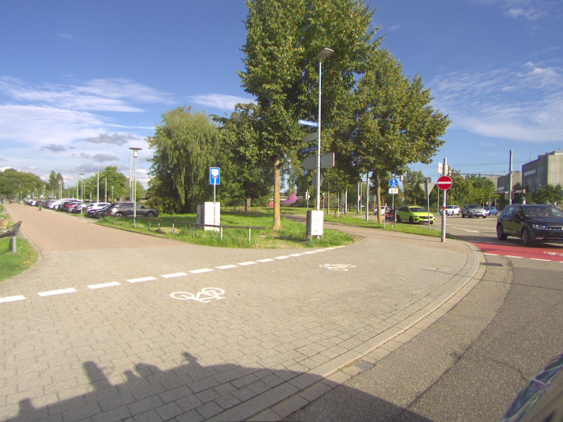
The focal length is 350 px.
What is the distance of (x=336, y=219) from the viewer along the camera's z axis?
30.5 meters

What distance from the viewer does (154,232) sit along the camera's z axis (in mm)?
17286

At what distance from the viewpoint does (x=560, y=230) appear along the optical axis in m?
13.4

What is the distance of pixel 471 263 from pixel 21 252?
39.5 feet

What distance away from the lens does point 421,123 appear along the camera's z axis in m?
23.6

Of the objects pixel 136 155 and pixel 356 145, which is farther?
pixel 356 145

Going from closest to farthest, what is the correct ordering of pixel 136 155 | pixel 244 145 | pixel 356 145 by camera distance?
pixel 244 145 → pixel 136 155 → pixel 356 145

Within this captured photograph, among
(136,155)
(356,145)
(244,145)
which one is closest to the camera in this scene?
(244,145)

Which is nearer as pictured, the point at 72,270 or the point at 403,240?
the point at 72,270

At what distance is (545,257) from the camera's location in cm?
1110

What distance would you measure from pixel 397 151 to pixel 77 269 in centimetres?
1899

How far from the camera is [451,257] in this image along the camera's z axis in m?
10.7

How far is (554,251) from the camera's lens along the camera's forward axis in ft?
40.7

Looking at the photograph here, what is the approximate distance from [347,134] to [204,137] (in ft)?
53.4

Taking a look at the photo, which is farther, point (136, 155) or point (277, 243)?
point (136, 155)

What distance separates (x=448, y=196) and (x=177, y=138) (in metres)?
64.7

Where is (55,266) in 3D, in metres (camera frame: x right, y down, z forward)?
(-5.16, 1.21, 7.70)

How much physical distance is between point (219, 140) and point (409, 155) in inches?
492

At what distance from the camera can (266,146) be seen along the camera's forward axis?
49.5ft

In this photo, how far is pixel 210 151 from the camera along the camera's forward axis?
34.1m

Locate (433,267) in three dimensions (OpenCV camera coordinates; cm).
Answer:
(372, 132, 883)

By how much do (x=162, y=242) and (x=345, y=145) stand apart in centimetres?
1386

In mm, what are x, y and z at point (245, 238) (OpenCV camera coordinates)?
(-1349, 964, 12778)
